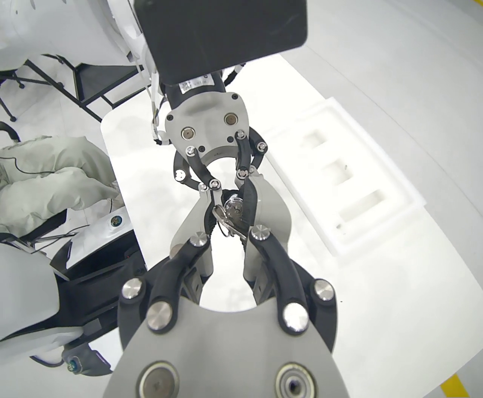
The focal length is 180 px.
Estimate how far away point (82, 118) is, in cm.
144.2
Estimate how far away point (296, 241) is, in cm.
38.2
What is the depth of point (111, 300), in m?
0.68
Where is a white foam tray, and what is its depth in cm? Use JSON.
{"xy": [353, 194], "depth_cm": 36.0}
